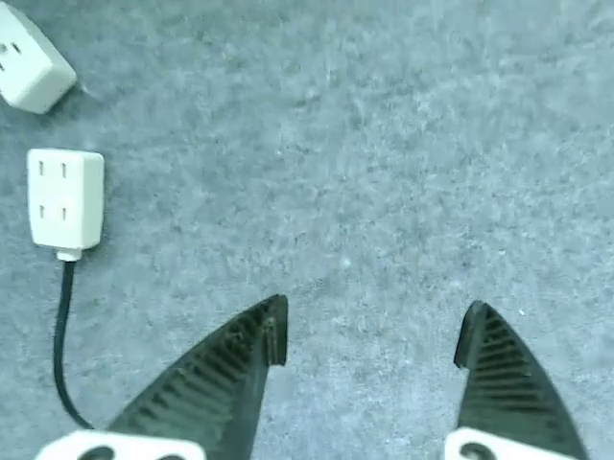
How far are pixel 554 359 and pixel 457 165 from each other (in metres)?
0.12

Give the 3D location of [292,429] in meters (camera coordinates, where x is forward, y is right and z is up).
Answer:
(0.263, -0.017, -0.121)

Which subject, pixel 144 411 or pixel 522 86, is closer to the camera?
pixel 144 411

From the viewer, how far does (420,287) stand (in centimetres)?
24.3

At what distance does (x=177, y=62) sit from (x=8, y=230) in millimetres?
142

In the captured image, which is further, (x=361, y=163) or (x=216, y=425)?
(x=361, y=163)

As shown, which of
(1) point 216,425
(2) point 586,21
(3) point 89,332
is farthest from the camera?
(3) point 89,332

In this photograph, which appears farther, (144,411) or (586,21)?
(586,21)

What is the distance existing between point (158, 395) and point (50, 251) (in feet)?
0.70

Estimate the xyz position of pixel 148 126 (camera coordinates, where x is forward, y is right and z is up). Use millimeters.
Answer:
(240, -95, 58)

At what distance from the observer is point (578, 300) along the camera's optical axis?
239 mm

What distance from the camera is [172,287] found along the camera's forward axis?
253mm

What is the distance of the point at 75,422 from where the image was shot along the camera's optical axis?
273 millimetres

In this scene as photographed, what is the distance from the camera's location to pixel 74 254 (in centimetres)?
24.9

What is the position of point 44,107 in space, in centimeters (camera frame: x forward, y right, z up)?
(23.4, -14.9, 6.6)

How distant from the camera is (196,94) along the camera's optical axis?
236 mm

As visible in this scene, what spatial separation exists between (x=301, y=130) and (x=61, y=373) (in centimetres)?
20.9

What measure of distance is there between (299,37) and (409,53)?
0.06 meters

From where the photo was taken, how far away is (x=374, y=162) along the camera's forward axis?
23.6 cm

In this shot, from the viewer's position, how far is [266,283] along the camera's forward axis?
0.814 feet

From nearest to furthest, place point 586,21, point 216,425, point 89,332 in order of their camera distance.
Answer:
1. point 216,425
2. point 586,21
3. point 89,332

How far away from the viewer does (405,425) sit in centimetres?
25.7
